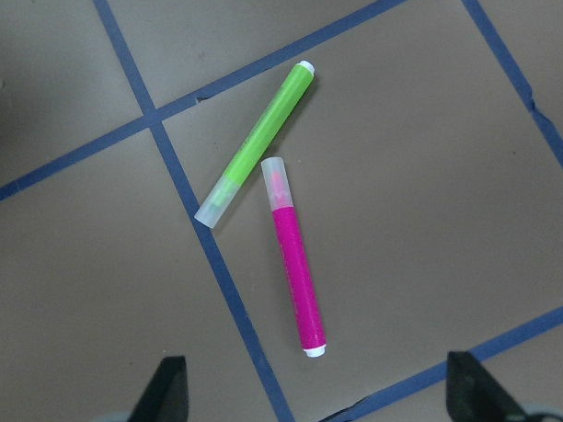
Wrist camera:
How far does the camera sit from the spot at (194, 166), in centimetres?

Maybe 31 centimetres.

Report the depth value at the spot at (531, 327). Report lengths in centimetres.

Close to 27 centimetres.

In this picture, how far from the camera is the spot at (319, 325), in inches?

Depth: 11 inches.

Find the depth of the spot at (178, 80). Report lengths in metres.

The spot at (178, 80) sits about 0.32 metres away.

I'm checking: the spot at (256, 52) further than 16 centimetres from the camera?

yes

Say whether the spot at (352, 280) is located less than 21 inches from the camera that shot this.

yes

